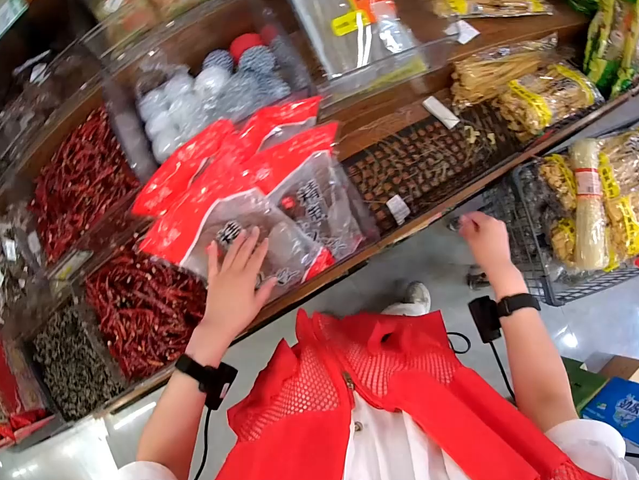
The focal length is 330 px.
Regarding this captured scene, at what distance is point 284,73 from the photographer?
1.980ft

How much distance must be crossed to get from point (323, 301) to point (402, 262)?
1.215ft

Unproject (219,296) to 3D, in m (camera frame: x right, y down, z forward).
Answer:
(-0.133, 0.073, 0.424)

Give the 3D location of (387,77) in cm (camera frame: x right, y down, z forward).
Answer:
(12.1, -30.7, 56.2)

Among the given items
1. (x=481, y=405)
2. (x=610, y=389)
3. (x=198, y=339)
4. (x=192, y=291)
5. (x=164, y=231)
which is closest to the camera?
(x=481, y=405)

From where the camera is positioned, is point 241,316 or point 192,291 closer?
point 241,316

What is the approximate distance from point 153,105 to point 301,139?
12.61 inches

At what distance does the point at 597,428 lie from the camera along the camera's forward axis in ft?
0.578

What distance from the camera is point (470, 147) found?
72.6 centimetres

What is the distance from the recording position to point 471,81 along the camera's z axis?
2.132 feet

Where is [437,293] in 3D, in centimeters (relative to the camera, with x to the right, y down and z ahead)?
(52.9, 24.0, 142.1)

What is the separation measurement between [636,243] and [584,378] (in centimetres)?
81.1

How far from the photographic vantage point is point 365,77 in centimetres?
52.3

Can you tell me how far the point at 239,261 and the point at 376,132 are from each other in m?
0.464

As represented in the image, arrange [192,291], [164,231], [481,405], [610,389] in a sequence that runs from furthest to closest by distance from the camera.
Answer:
[610,389] → [192,291] → [164,231] → [481,405]

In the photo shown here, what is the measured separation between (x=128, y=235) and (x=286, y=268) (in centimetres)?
32.1

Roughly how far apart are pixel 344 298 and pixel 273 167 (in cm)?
90.7

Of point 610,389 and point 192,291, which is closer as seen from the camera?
point 192,291

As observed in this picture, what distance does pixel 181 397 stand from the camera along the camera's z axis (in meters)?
0.347

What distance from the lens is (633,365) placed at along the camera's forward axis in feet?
3.773

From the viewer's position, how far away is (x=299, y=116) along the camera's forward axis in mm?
499

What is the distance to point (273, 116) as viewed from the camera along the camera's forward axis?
0.488 meters
